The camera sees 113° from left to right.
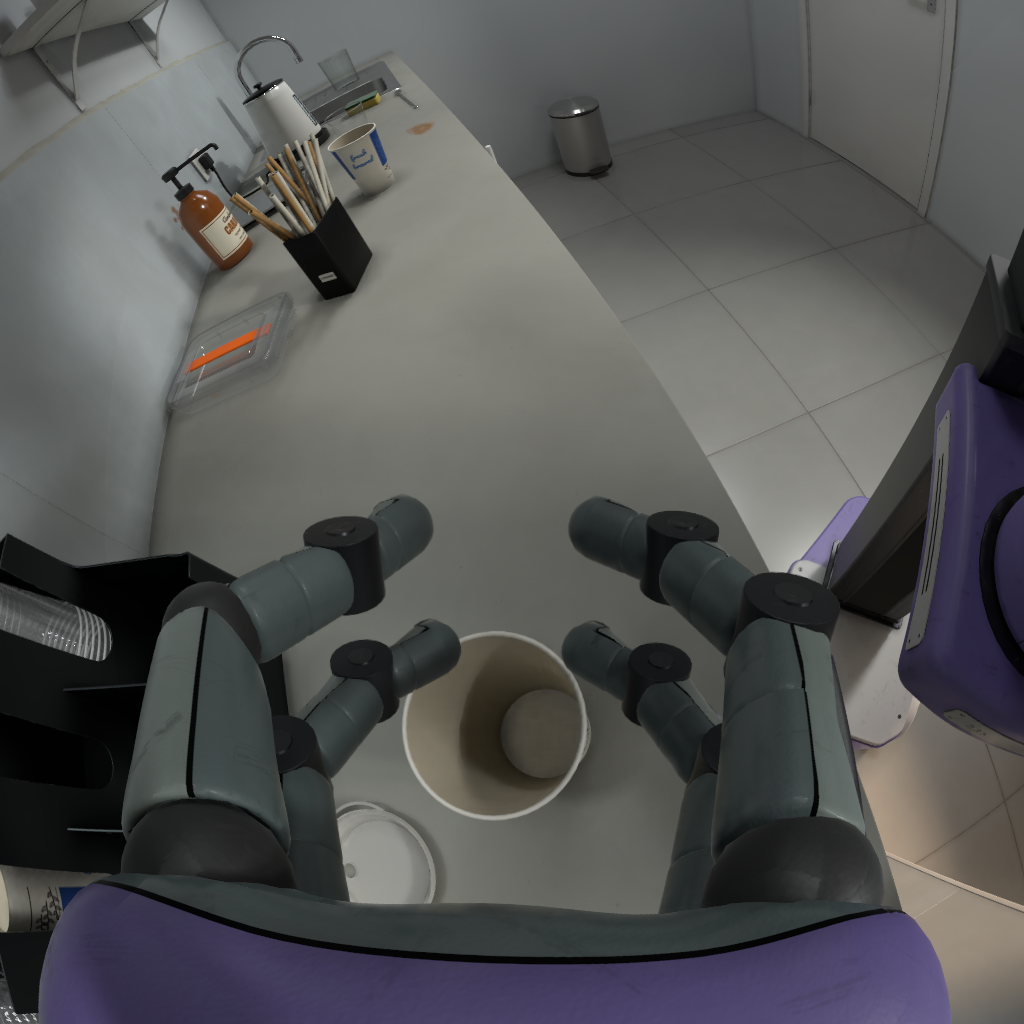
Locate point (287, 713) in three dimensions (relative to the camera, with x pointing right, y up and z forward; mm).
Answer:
(-181, -162, 370)

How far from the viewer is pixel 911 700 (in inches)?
28.69

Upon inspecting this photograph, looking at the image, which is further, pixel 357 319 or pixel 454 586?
pixel 357 319

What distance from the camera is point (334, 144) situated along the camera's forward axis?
2.228 feet

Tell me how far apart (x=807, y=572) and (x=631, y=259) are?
1407mm

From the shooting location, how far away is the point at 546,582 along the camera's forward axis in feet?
1.18

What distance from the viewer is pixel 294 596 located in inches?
3.39

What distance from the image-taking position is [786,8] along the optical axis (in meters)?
1.38

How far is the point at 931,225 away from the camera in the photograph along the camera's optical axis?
1461 millimetres

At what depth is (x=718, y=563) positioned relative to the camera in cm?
9.0

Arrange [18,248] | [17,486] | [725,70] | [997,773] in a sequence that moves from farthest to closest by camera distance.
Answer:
1. [725,70]
2. [997,773]
3. [18,248]
4. [17,486]

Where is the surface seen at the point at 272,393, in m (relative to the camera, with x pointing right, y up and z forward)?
(-0.285, 0.141, 0.562)

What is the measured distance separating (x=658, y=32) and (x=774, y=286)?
161.9 cm

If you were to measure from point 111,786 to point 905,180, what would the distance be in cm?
288.6

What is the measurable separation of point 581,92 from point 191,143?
1.98 metres

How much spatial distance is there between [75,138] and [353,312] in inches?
26.09

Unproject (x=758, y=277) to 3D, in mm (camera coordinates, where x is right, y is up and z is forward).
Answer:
(881, 838, 1579)

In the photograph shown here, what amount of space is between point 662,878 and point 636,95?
303.4 cm

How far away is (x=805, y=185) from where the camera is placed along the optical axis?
174.7 centimetres

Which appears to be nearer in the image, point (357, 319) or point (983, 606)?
point (983, 606)

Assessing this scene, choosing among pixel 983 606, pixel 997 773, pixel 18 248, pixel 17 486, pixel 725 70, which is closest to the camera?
pixel 983 606

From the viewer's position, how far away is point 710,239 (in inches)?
68.08
